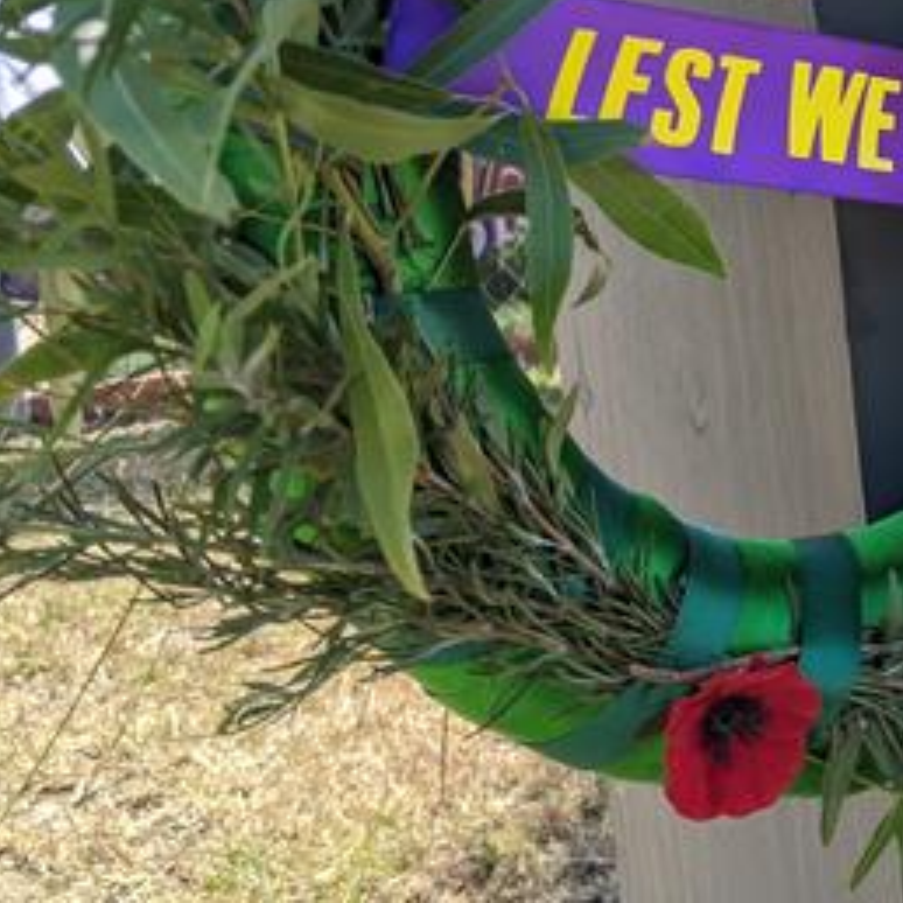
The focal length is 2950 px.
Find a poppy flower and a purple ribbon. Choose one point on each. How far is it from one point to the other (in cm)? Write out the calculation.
Poppy flower: pixel (740, 740), depth: about 87.2 cm
Purple ribbon: pixel (806, 110), depth: about 93.4 cm
Difference in the image plane: about 18.6 cm
Depth difference = 93.4 - 87.2 = 6.2 cm
Distance = sqrt(difference in the image plane^2 + depth difference^2) = sqrt(18.6^2 + 6.2^2) = 19.6 cm
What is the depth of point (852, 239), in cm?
102.7
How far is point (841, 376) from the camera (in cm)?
103.3
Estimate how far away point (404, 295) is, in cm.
81.0
